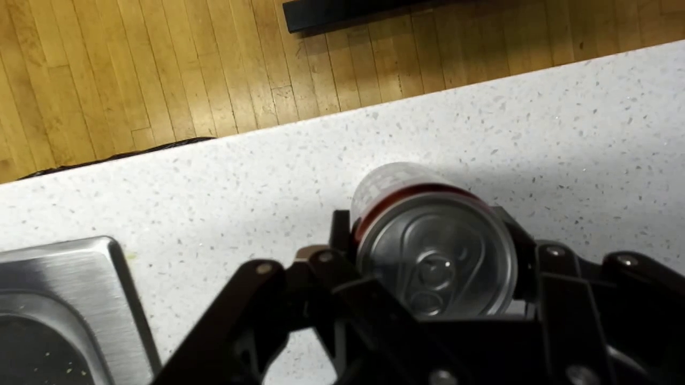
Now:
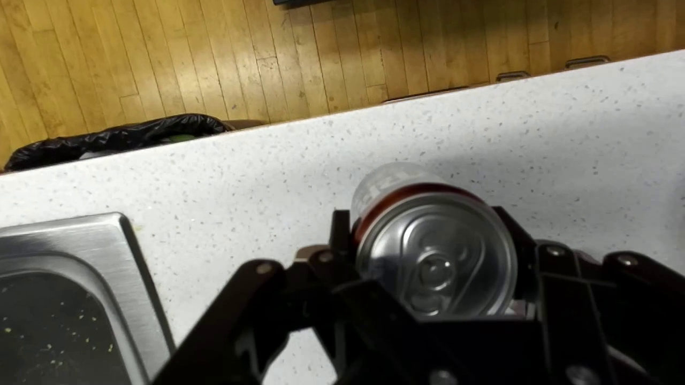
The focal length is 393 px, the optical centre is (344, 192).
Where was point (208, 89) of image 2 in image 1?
[221, 120]
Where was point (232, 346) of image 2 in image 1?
on the gripper
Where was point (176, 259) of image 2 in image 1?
[179, 295]
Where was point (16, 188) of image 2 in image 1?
out of view
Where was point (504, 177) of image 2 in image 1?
[601, 181]
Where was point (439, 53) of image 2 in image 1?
[459, 78]
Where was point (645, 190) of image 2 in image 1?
out of view
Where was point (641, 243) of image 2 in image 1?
out of view
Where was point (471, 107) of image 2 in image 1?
[555, 92]
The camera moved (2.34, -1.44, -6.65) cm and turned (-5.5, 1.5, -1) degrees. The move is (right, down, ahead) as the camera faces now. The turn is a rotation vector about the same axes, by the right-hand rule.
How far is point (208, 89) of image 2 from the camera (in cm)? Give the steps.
Same point in image 1: (221, 120)
Lens distortion: small
Corrected for the turn = (221, 120) rotated by (5.5, -1.5, 1) degrees = (208, 77)
Disparity in y = 77 - 89 = -12 px
Pixels from centre = 77 - 192 = -115 px
Depth = (focal length * move down - pixels from centre * move ahead) / disparity = (393 * (-1.44) - (-115) * (-6.65)) / (-12) = (-565.92 - 764.75) / (-12) = -1330.67 / (-12) = 110.9 cm
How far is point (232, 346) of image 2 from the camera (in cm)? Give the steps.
Same point in image 1: it moves with the camera, so can't triangulate
Depth by eye: about 8.8 cm
